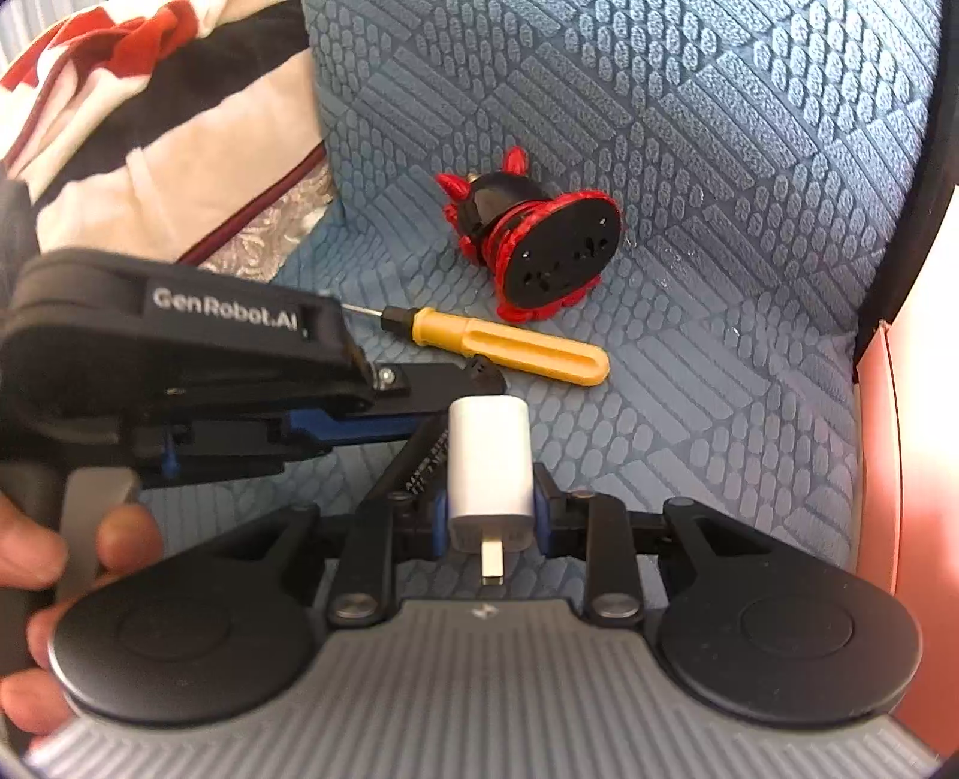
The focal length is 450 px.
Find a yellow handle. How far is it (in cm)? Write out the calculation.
Location: (524, 350)
Edges: (413, 324), (608, 370)
Apparent span = √((608 - 413)² + (370 - 324)²) = 200 px
True span ≈ 9.7 cm
Depth = focal length × true span / apparent span = 450 × 9.7 / 200 = 21.8 cm
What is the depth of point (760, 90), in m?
0.143
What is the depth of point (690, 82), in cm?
16.2
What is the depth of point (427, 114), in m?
0.241
